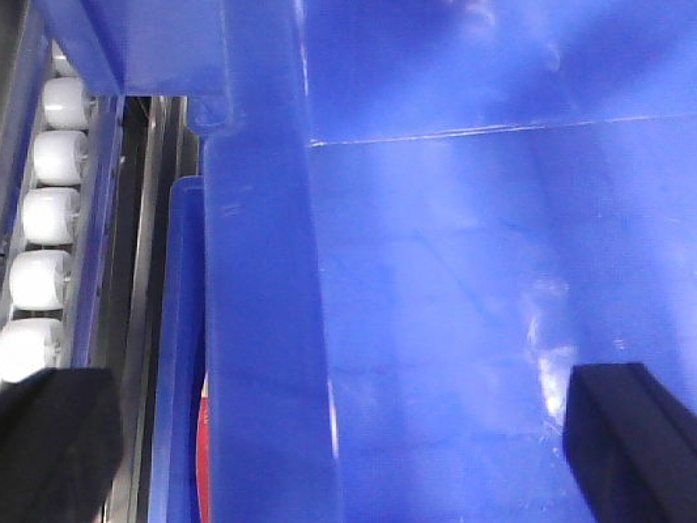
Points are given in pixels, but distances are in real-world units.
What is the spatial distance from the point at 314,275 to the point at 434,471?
0.160m

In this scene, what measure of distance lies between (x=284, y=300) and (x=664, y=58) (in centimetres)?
23.9

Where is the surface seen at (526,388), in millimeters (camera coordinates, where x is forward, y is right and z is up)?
(288, 77, -55)

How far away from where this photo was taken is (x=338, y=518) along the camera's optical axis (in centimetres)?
12.4

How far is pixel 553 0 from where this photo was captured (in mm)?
242

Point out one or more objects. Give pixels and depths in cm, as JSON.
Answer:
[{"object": "rollers", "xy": [43, 236], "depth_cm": 36.6}, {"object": "bin", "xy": [455, 263], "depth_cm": 30.3}]

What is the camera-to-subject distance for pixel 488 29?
0.254m

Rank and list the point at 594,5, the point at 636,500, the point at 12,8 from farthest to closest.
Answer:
the point at 12,8 > the point at 594,5 > the point at 636,500

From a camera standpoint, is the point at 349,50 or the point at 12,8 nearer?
the point at 349,50

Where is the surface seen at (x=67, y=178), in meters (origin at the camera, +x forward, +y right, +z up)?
(0.380, -0.167, 0.049)

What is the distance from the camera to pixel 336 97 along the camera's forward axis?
0.288 meters

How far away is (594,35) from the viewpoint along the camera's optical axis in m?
0.269

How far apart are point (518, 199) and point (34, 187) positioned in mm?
275

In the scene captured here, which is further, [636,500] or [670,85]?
[670,85]

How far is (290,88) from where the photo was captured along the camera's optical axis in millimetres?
163

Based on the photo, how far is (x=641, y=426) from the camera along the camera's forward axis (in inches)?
3.72

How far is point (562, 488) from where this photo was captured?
276 millimetres

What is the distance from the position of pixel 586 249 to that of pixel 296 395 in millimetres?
217
